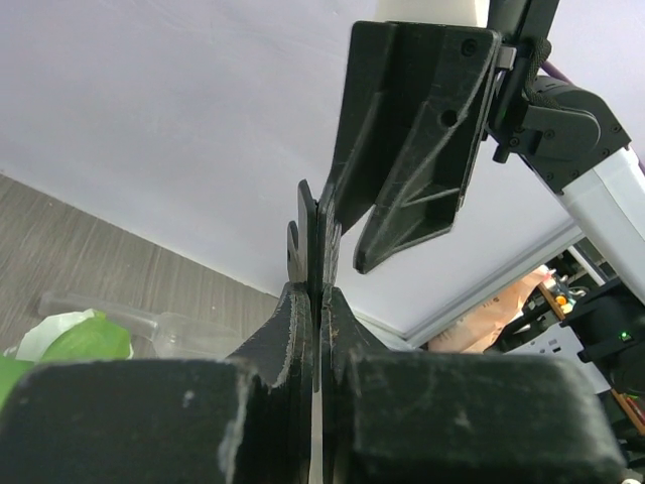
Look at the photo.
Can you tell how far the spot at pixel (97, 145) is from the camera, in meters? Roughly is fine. About 0.50 meters.
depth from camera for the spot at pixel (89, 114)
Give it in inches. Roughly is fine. About 19 inches.
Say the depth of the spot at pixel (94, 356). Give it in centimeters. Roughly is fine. About 21 centimeters.
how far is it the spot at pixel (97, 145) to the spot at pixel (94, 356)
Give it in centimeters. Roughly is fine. About 39 centimeters.
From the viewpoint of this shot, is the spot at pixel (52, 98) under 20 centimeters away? No.
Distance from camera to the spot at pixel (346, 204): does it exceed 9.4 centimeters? Yes.
